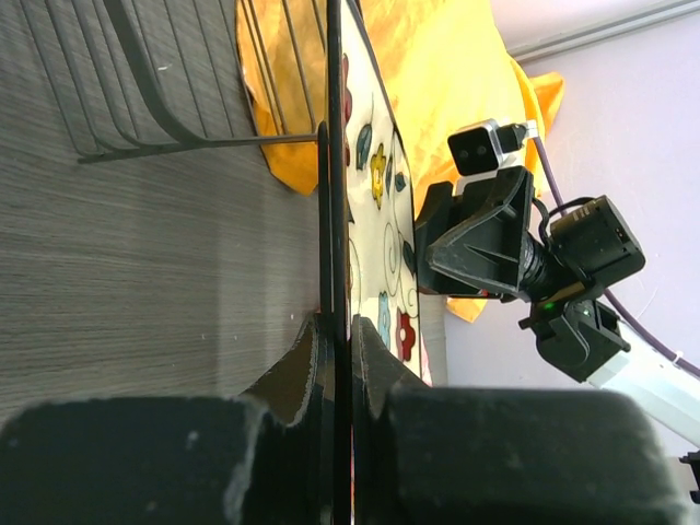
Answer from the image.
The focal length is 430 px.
Q1. Tell me how far it is between the point at (432,240) and the point at (601,165). Use cm. Answer in a sentence.
A1. The vector from the point at (432,240) to the point at (601,165) has a length of 64.8 centimeters.

Q2. Tell me how far it is between the point at (356,113) and the point at (678,162). Use cm. Answer in a sentence.
A2. The vector from the point at (356,113) to the point at (678,162) has a length of 83.7 centimeters.

Q3. Tell me how far it is between the point at (22,84) and the point at (305,138). Use cm. Answer in a sentence.
A3. The vector from the point at (22,84) to the point at (305,138) has a length of 21.9 centimeters.

